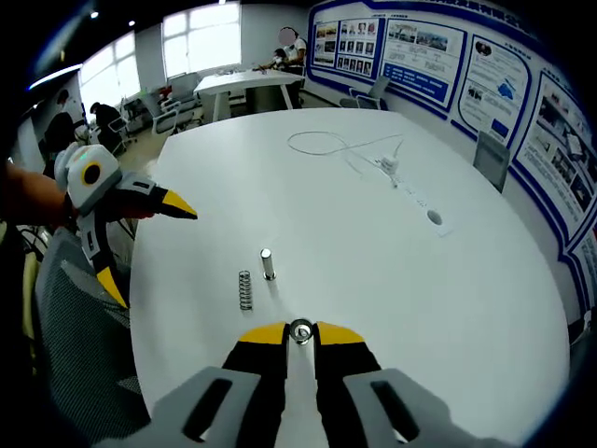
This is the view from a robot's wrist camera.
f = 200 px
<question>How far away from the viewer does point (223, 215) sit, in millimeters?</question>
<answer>325</answer>
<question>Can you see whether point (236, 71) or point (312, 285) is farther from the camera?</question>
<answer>point (236, 71)</answer>
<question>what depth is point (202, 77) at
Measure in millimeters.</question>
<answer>2724</answer>
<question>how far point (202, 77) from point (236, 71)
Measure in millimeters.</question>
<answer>904</answer>
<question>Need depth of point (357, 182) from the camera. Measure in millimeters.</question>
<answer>404</answer>
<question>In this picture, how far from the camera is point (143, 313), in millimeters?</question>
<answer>200</answer>
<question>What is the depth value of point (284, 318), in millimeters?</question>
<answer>224</answer>
